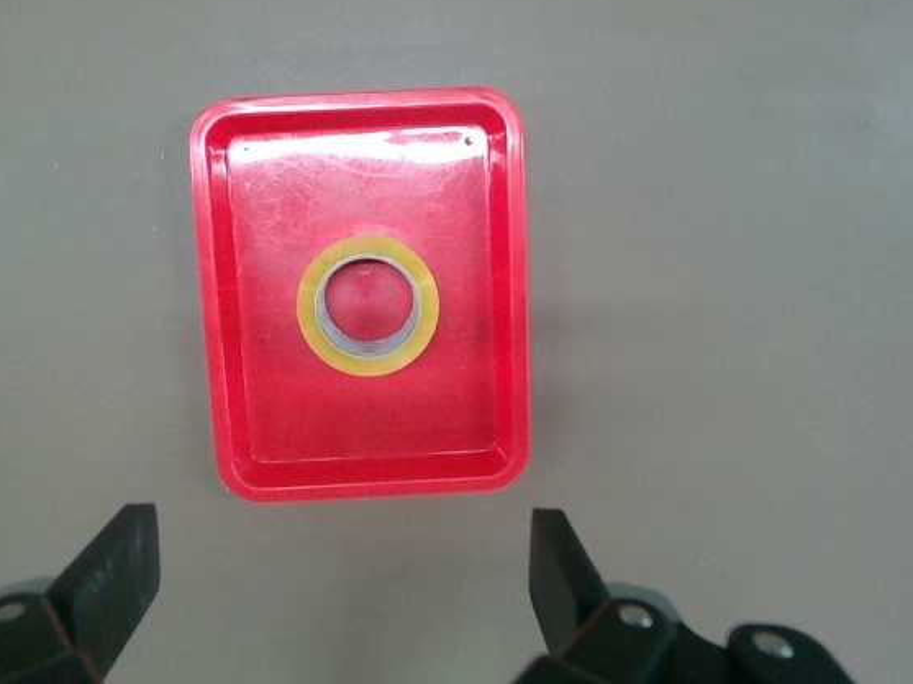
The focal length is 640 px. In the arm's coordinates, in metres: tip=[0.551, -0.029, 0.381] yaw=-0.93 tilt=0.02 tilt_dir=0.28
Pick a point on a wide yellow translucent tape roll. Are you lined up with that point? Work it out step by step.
Wide yellow translucent tape roll: pixel (358, 356)
Where the gripper would land: (372, 318)
Error right in the picture ≈ -0.011 m
Error up in the picture ≈ -0.023 m
Picture right, in the arm's axes = (cos(yaw), sin(yaw)) = (cos(-0.93), sin(-0.93)) = (0.598, -0.802)
Picture up, in the arm's axes = (-sin(yaw), cos(yaw)) = (0.802, 0.598)
Move = error right × picture right + error up × picture up = -0.011 × (0.598, -0.802) + (-0.023) × (0.802, 0.598) = (-0.025, -0.005) m
Target = tip + move = (0.551, -0.029) + (-0.025, -0.005) = (0.526, -0.034) m
Distance to move = √((-0.025)² + (-0.005)²) = 0.025 m
Lined up (within 0.02 m)? 0.025 ≥ 0.02, so no
